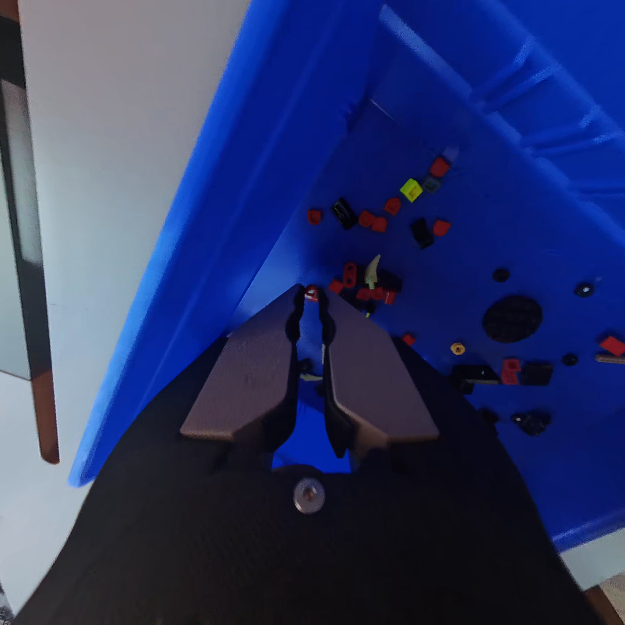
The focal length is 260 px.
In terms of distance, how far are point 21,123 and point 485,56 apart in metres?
0.23

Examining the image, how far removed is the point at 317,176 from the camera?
142 millimetres

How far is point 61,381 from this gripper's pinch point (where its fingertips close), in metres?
0.25

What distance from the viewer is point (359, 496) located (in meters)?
0.05

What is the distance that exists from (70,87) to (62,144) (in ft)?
0.10

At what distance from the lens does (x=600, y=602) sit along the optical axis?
24.01 inches

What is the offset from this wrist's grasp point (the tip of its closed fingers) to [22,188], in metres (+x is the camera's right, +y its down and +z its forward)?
(-0.182, -0.063, 0.013)

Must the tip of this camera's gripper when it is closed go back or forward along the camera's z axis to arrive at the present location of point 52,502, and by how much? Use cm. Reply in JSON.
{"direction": "forward", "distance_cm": 17.8}

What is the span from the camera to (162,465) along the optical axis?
0.06 meters

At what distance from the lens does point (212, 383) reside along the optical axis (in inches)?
3.04

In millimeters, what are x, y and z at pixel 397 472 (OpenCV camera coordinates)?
(20, 37, 61)

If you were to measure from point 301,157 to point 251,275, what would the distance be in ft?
0.25

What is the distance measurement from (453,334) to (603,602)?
0.99 m

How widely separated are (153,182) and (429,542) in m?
0.20

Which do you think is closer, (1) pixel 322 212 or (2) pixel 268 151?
(2) pixel 268 151

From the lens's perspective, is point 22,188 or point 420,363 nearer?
point 420,363

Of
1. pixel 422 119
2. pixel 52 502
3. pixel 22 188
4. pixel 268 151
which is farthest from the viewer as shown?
pixel 52 502

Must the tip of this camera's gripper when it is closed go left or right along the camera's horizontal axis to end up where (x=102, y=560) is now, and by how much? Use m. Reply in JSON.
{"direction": "left", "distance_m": 0.033}

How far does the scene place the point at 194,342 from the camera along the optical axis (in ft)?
0.45

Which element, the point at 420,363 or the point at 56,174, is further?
the point at 56,174

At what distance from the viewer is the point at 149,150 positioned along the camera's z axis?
0.15 m

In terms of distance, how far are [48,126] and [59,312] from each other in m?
0.12

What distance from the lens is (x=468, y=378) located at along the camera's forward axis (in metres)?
0.17

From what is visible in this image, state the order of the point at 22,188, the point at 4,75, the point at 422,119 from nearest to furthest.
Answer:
the point at 422,119 → the point at 4,75 → the point at 22,188

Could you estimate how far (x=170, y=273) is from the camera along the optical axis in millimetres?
71

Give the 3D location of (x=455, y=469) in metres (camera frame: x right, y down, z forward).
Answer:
(0.031, 0.034, 0.057)

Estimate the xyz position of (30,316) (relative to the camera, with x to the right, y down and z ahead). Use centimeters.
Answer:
(-22.3, 0.3, 20.7)
